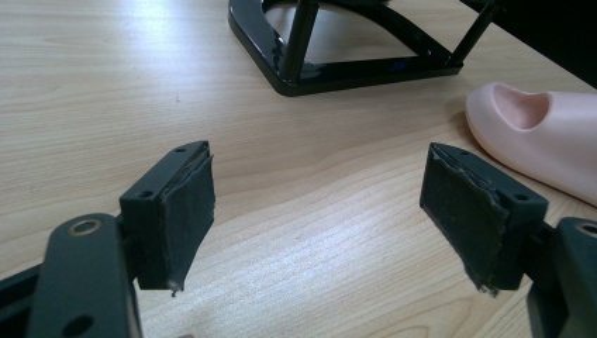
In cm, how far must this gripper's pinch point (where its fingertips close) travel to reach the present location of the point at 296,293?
8.7

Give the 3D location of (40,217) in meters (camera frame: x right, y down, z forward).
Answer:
(-0.131, 0.024, 0.153)

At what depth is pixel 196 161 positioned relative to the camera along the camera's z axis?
0.309ft

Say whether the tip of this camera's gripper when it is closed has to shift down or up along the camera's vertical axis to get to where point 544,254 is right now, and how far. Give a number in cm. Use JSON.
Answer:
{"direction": "down", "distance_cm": 2.4}

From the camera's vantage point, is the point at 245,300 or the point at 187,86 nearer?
the point at 245,300

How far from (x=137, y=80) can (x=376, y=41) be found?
286 millimetres

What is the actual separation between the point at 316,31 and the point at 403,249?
274 millimetres

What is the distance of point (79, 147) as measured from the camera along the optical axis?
0.606 feet

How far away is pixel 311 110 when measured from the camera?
0.263m

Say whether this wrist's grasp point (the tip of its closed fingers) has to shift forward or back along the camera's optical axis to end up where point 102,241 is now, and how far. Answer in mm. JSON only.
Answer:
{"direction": "back", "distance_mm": 43}

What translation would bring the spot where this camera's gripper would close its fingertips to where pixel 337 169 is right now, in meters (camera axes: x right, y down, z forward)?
(0.024, 0.005, 0.117)

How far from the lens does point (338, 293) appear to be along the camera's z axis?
165 mm

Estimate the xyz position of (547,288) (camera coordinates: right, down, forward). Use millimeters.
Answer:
(56, 27, 68)

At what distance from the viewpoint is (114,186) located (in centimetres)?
17.4

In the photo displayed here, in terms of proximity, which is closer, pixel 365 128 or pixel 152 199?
pixel 152 199

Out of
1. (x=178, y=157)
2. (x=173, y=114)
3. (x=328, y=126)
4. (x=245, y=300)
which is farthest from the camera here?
(x=328, y=126)

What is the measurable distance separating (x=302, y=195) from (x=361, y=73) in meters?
0.163

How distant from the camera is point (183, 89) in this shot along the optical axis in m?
0.242

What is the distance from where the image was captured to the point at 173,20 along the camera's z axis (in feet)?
0.999

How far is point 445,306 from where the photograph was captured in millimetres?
176

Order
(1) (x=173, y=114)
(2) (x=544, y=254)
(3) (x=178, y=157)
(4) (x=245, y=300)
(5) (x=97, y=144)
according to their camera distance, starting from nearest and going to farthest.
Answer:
1. (2) (x=544, y=254)
2. (3) (x=178, y=157)
3. (4) (x=245, y=300)
4. (5) (x=97, y=144)
5. (1) (x=173, y=114)

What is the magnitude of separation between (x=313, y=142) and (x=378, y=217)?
0.245 feet

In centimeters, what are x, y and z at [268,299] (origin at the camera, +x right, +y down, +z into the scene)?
(-1.5, 6.6, 15.4)

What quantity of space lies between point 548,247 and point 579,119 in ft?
0.878

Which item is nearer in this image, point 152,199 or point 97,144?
point 152,199

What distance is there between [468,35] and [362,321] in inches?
13.95

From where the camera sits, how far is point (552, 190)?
0.278 meters
